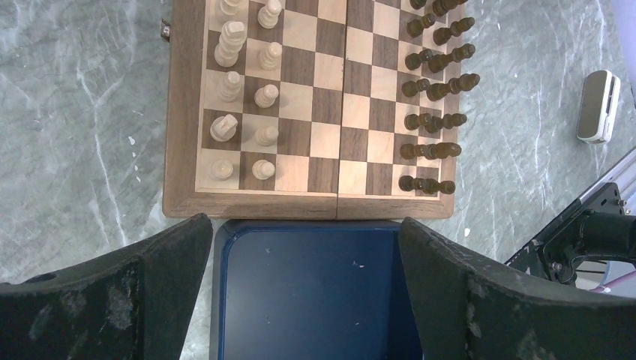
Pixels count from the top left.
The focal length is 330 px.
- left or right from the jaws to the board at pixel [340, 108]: Right.
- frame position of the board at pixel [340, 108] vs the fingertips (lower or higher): Higher.
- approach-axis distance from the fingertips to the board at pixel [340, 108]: 16 cm.
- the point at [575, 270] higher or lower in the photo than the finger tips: Lower.
